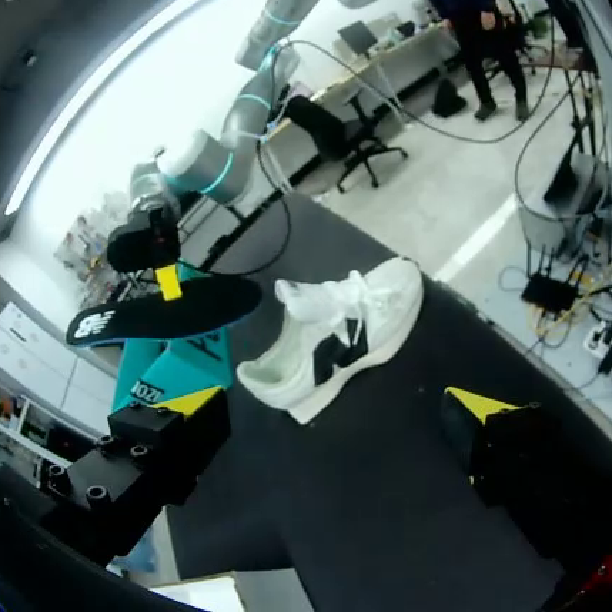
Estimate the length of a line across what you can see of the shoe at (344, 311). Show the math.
Actual size: about 28.3 cm
Opposite edges: (246, 387), (410, 261)
Size in pixels = sqrt((410 - 246)^2 + (387 - 261)^2) = 207 px
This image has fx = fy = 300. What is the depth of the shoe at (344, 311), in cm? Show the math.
Distance from the camera = focal length * actual size / size in pixels = 300 * 28.3 / 207 = 41.0 cm
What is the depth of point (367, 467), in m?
0.313
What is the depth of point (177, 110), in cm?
246.0
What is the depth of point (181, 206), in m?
2.554
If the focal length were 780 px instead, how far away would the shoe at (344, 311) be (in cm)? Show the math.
Distance from the camera = focal length * actual size / size in pixels = 780 * 28.3 / 207 = 106.6 cm
